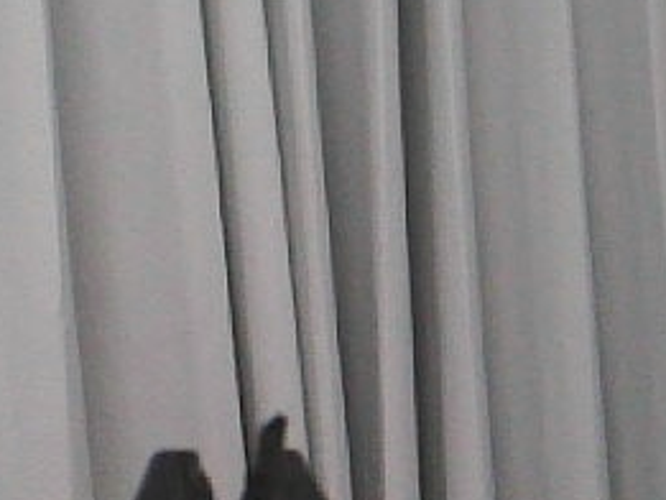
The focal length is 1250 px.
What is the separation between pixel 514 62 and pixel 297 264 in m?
0.29

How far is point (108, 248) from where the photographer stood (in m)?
0.81

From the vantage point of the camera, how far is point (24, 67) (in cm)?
73.4

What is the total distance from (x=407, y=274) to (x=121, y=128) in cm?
24.6

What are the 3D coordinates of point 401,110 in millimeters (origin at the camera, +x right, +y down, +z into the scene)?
(53, -107, 969)

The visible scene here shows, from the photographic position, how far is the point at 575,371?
3.303 ft

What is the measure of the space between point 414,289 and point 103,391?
269 millimetres

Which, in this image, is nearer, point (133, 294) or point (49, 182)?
point (49, 182)

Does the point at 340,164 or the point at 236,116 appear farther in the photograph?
the point at 340,164

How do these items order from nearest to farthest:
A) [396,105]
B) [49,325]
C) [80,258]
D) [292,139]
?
[49,325]
[80,258]
[292,139]
[396,105]

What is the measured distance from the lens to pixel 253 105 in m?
0.85

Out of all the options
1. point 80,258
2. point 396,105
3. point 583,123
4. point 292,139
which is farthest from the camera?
point 583,123

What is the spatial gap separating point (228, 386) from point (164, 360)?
0.05m

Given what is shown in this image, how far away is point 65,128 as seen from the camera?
799mm

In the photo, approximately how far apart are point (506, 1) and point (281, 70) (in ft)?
0.80

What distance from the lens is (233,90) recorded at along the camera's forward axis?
0.84 metres

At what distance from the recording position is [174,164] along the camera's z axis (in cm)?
81.7

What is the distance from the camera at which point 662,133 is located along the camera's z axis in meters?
1.12

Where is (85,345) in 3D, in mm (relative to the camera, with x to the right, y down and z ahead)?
(-157, 61, 791)

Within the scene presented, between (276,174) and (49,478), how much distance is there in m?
0.27

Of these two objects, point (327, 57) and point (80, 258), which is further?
point (327, 57)

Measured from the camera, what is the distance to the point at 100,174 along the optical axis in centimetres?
81.1

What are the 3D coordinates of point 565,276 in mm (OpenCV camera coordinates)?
(182, 20, 1017)
